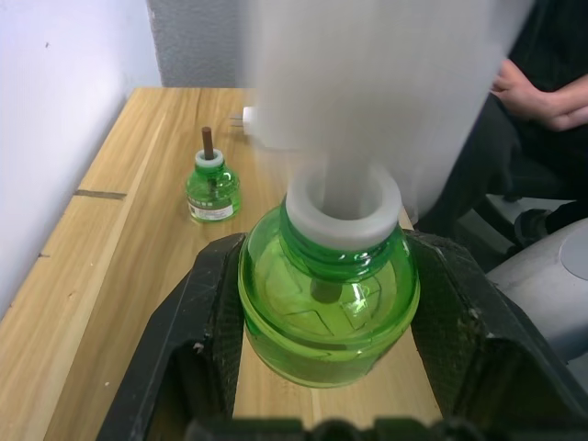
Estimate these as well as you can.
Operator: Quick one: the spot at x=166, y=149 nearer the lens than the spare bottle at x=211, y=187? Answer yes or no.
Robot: No
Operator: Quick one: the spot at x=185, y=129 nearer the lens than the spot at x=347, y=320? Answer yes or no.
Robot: No
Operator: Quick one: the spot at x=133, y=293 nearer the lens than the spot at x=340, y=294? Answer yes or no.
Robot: No
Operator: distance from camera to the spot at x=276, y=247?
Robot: Approx. 0.075 m
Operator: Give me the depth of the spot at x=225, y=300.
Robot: Approx. 0.069 m
